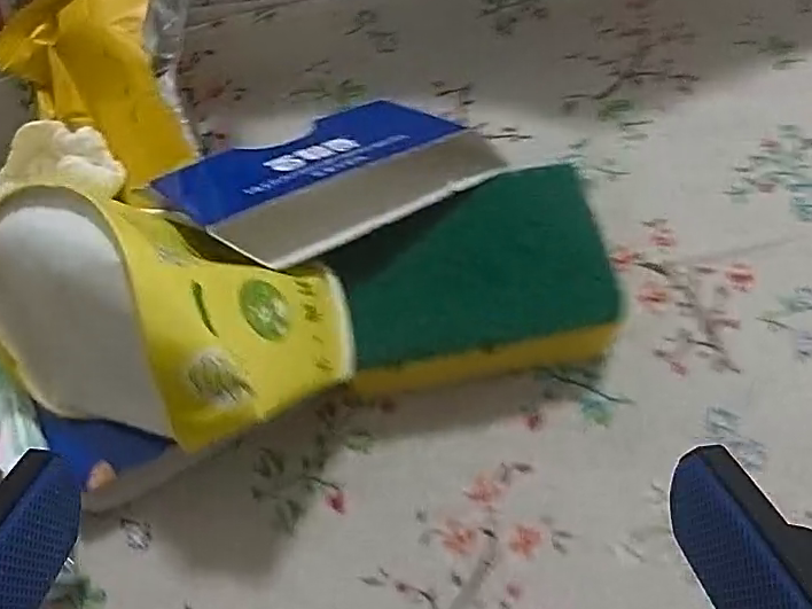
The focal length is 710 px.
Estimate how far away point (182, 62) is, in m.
0.274
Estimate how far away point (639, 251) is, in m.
0.237
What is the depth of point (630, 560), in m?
0.189
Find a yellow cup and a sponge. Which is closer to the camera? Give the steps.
Yellow cup: at (156, 329), depth: about 15.1 cm
Sponge: at (478, 272), depth: about 20.8 cm
Compare the depths: 15.1 < 20.8
Closer: yellow cup
